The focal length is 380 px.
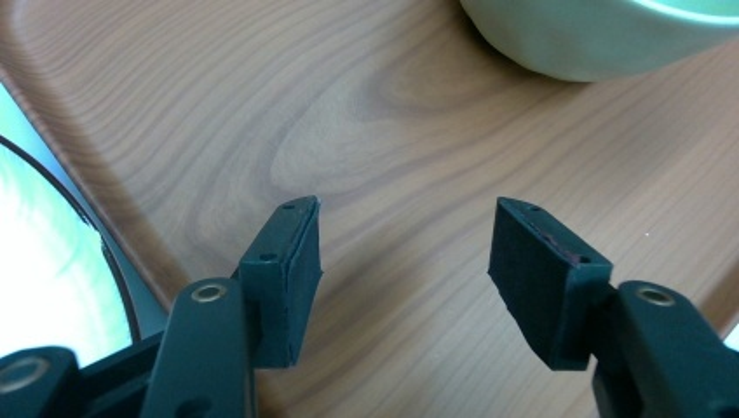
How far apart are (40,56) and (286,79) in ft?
0.274

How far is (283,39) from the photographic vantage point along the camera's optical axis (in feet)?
0.480

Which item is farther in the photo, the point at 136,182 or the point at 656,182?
the point at 656,182

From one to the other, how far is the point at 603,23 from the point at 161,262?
15.0cm

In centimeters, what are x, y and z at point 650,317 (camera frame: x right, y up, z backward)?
(4.6, -1.8, -6.1)

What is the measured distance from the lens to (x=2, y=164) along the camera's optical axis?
102 mm

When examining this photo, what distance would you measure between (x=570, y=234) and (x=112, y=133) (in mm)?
143

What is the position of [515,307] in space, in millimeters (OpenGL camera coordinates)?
(35, -23, -90)

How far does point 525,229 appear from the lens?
3.34 inches

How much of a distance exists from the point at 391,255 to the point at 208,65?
97mm

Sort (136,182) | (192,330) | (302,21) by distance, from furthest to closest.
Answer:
(302,21) > (136,182) > (192,330)

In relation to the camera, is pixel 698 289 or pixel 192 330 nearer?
pixel 192 330

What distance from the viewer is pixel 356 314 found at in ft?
0.421

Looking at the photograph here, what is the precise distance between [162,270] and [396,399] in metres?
0.087

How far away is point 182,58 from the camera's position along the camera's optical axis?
5.44 inches

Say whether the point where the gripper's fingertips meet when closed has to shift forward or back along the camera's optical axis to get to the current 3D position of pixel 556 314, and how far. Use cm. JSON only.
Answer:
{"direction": "back", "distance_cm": 3.9}

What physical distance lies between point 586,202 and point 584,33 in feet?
0.224

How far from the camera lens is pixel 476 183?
14.6 centimetres

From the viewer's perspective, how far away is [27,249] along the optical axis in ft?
0.362

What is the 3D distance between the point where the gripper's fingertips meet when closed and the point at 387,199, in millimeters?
28

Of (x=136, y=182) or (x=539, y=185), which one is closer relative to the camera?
(x=136, y=182)

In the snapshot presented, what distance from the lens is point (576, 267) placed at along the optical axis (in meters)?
0.070

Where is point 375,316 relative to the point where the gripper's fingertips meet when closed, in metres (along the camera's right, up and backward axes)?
(-0.008, -0.029, -0.016)

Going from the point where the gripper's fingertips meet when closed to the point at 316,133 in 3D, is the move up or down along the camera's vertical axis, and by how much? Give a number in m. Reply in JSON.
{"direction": "up", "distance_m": 0.036}

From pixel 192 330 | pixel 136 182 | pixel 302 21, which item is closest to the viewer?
pixel 192 330

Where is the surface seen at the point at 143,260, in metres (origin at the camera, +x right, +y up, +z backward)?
(-0.072, -0.016, -0.119)

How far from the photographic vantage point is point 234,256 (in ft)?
0.414
